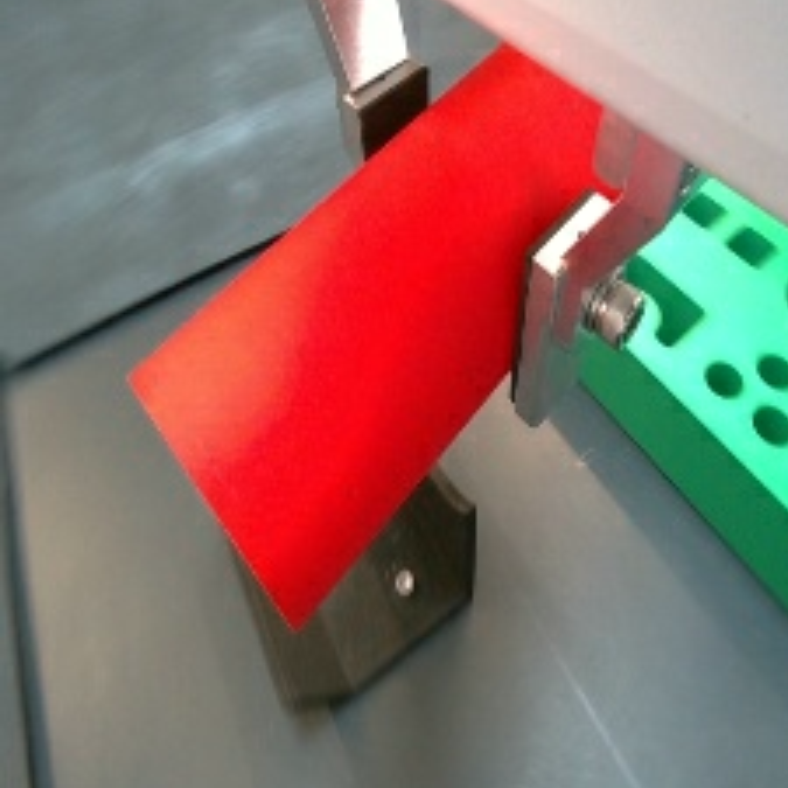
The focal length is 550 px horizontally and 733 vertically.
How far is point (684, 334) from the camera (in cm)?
35.9
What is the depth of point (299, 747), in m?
0.27
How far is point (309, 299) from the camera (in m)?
0.11
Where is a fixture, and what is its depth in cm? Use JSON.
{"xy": [369, 597], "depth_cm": 30.4}
